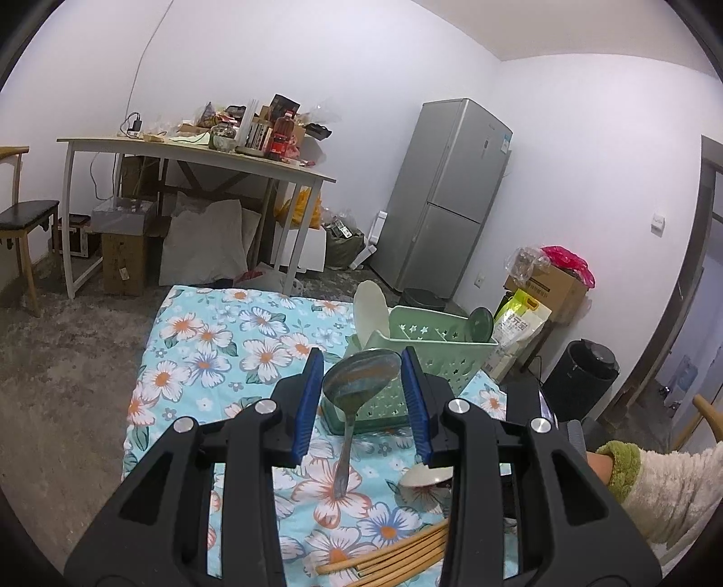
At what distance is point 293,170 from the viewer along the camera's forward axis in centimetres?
90.0

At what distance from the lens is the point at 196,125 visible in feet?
4.485

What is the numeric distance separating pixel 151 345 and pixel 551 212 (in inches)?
90.60

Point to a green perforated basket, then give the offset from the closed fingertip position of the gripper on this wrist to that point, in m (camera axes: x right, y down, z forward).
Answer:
(434,357), offset (0.075, 0.038, 0.148)

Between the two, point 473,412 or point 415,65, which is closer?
point 473,412

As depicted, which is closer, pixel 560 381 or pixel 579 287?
pixel 560 381

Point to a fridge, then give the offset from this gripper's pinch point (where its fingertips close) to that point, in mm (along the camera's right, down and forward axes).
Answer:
(448, 194), offset (640, -736, 1817)

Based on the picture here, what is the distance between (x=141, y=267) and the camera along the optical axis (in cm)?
98.8

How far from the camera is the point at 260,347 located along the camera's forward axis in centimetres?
35.8

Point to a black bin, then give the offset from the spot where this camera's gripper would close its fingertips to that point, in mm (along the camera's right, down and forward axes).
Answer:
(581, 379), offset (1132, 444, 920)

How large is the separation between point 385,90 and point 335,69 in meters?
0.480

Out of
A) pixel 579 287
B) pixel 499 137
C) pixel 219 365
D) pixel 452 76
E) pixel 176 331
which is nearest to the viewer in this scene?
pixel 219 365

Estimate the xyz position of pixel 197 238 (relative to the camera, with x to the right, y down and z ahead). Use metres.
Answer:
(-0.858, -0.254, 1.238)

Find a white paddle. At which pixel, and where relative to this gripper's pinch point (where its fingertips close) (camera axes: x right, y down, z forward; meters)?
[371,312], offset (0.008, -0.012, 0.126)

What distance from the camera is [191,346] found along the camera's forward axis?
318 millimetres

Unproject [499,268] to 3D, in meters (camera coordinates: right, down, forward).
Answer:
(1.139, -0.161, 2.114)

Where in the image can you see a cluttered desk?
(204, 154)

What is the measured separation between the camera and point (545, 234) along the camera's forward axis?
1.740 metres

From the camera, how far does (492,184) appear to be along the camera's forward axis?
6.734ft

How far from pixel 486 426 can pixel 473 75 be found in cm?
323.1

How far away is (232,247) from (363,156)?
1.409 metres

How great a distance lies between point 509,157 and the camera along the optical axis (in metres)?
2.056

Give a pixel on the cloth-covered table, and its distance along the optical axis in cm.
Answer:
[204, 343], 33.2 cm
